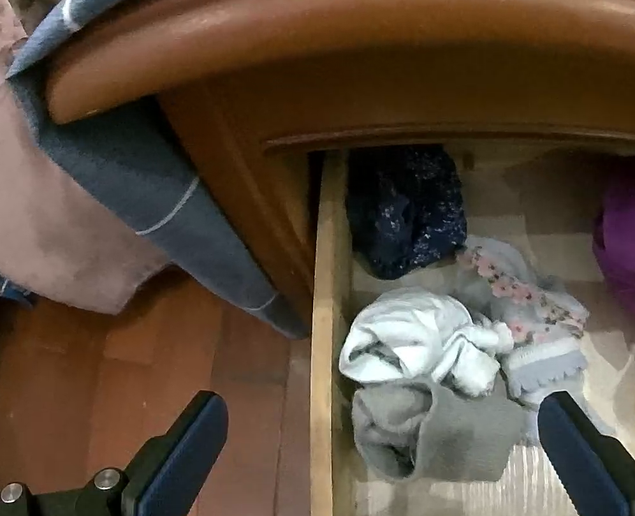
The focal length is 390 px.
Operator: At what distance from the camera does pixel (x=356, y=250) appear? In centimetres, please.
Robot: Approximately 26.8cm.
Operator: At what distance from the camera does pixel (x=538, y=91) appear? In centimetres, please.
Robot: Approximately 11.2cm.
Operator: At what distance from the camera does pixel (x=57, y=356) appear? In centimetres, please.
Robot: Approximately 62.8cm.
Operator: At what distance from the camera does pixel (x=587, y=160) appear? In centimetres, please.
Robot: Approximately 27.4cm.
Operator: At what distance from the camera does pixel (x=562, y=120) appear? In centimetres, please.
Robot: Approximately 12.2cm.
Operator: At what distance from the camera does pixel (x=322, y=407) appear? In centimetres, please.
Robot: Approximately 16.8cm.
